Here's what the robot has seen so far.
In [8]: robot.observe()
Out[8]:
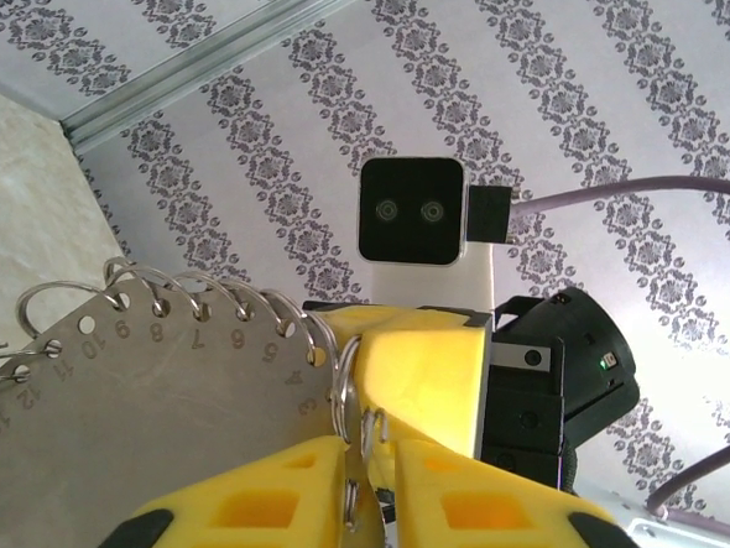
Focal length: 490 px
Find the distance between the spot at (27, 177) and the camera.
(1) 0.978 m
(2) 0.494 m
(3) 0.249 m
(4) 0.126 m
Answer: (2) 0.494 m
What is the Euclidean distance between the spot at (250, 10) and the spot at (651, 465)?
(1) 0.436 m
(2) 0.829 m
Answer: (2) 0.829 m
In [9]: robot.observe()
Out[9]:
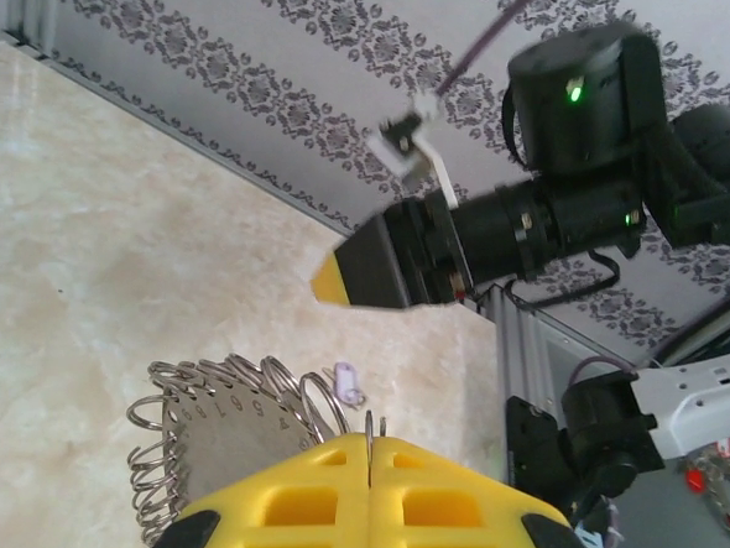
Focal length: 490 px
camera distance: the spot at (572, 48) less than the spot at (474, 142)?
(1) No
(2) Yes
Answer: (2) Yes
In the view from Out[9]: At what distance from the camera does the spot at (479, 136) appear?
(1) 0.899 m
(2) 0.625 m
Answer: (2) 0.625 m
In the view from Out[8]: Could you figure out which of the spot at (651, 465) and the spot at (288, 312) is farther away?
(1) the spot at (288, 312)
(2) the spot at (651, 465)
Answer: (2) the spot at (651, 465)
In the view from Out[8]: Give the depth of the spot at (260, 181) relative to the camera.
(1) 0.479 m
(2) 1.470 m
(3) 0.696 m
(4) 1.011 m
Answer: (3) 0.696 m
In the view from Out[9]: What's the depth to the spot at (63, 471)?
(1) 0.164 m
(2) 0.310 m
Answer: (2) 0.310 m
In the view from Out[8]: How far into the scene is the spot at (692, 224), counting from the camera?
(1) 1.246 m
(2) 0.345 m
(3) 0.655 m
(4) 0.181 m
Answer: (3) 0.655 m
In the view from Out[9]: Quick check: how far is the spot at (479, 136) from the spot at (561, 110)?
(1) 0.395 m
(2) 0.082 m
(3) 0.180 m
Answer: (1) 0.395 m
